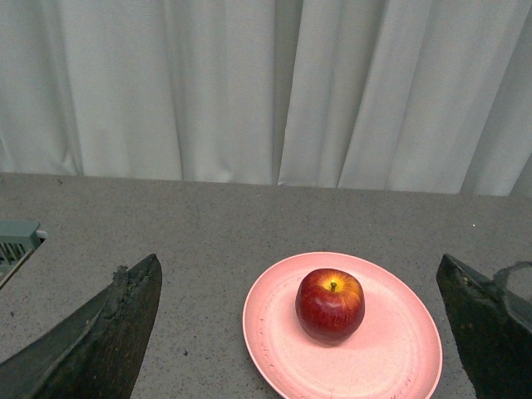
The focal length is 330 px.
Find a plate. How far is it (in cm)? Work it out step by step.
Location: (391, 350)
Edges: (243, 325), (435, 325)
Size in pixels = 435 − 243 = 192 px
Real size ≈ 22.6 cm
Depth = focal length × real size ÷ size in pixels = 330 × 22.6 ÷ 192 = 38.8 cm
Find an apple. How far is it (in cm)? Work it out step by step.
Location: (330, 305)
Edges: (330, 268), (330, 340)
Size in pixels = 340 − 268 = 72 px
Real size ≈ 7.8 cm
Depth = focal length × real size ÷ size in pixels = 330 × 7.8 ÷ 72 = 35.8 cm
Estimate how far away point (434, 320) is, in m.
0.433
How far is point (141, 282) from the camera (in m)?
0.083
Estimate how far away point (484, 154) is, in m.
0.691
